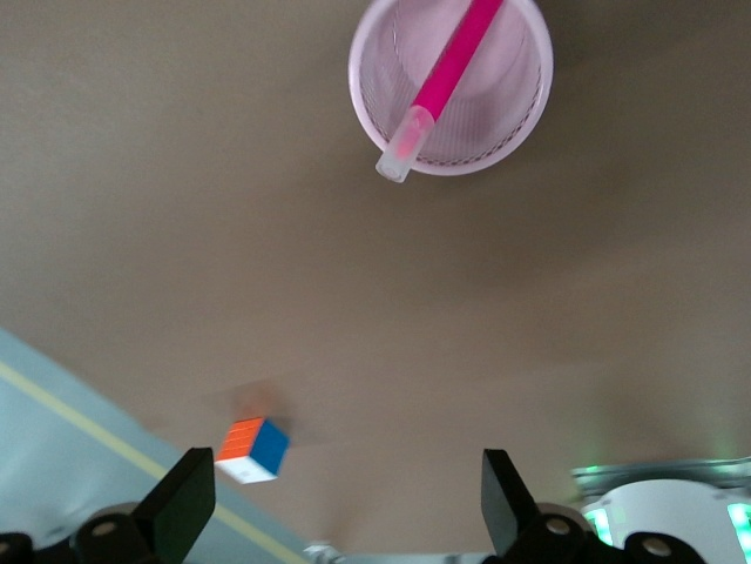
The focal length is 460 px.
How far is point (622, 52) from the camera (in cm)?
26.1
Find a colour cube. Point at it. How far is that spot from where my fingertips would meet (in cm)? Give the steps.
Where the fingertips would meet: at (350, 459), depth: about 16.4 cm
Colour cube: at (252, 449), depth: about 59.2 cm
Forward = object depth - fingertip depth = 59.2 - 16.4 = 42.8 cm
Right of the fingertips: about -15.5 cm
Down from the fingertips: about 14.9 cm
Total distance = sqrt(forward^2 + right^2 + down^2) = sqrt(42.8^2 + (-15.5)^2 + 14.9^2) = 47.9 cm
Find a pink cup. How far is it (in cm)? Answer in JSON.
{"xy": [516, 131], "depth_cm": 21.9}
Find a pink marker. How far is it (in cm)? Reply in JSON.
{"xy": [440, 88], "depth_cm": 22.7}
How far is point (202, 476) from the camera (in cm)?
14.1
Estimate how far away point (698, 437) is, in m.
0.485
